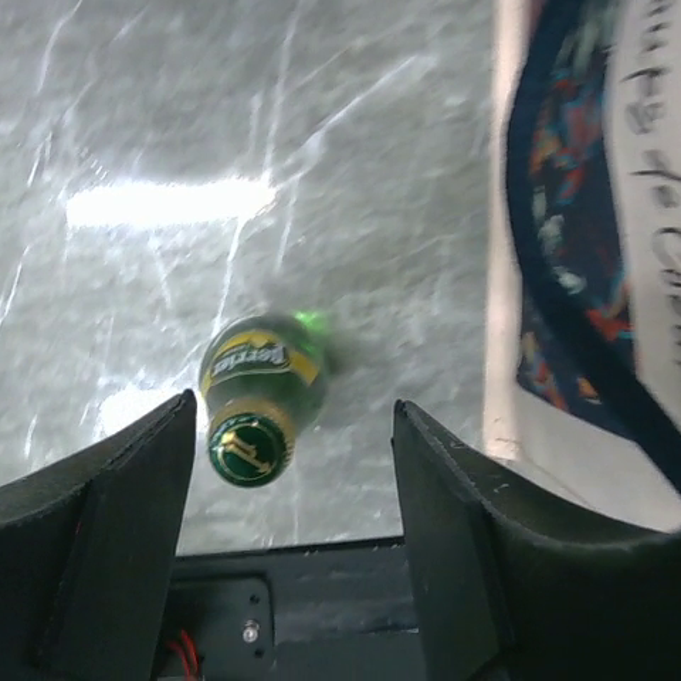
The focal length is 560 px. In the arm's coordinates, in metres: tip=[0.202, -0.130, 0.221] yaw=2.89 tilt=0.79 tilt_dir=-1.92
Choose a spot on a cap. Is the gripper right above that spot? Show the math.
Cap: at (250, 443)
Where the gripper would land: (285, 367)
Offset right in the image ≈ -0.013 m
Offset up in the image ≈ -0.016 m
Image right, in the arm's axes = (cos(yaw), sin(yaw)) = (cos(2.89), sin(2.89)) = (-0.969, 0.249)
Image up, in the arm's axes = (-sin(yaw), cos(yaw)) = (-0.249, -0.969)
Move = offset right × image right + offset up × image up = -0.013 × (-0.969, 0.249) + (-0.016) × (-0.249, -0.969) = (0.017, 0.012) m
New position = tip + move = (0.202, -0.130) + (0.017, 0.012) = (0.219, -0.118) m
Distance to move = √(0.017² + 0.012²) = 0.021 m
Lined up (within 0.02 m)? 0.021 ≥ 0.02, so no
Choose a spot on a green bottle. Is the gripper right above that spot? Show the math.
Green bottle: at (263, 382)
Where the gripper would land: (285, 367)
Offset right in the image ≈ -0.009 m
Offset up in the image ≈ -0.004 m
Image right, in the arm's axes = (cos(yaw), sin(yaw)) = (cos(2.89), sin(2.89)) = (-0.969, 0.249)
Image up, in the arm's axes = (-sin(yaw), cos(yaw)) = (-0.249, -0.969)
Move = offset right × image right + offset up × image up = -0.009 × (-0.969, 0.249) + (-0.004) × (-0.249, -0.969) = (0.010, 0.002) m
New position = tip + move = (0.202, -0.130) + (0.010, 0.002) = (0.212, -0.128) m
Distance to move = √(0.010² + 0.002²) = 0.010 m
Lined up (within 0.02 m)? 0.010 < 0.02, so yes
